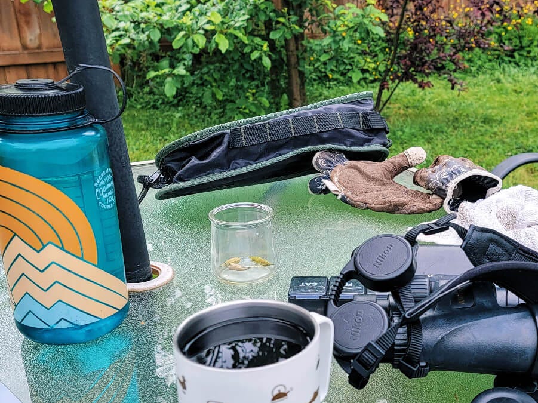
Operator: Camera-to-white enamel mug range in cm? Reply in plain English.
Robot: Estimated at 51.3cm.
Operator: Determine whether the white towel or the brown gardening glove @ (373, 182) is closer to the camera. Reply in plain English.
Robot: Closer: the white towel
Operator: Distance between the white enamel mug @ (253, 402) and the brown gardening glove @ (373, 182) please
I need it in cm. Reply in plain English.
Robot: About 50.4cm, straight-line.
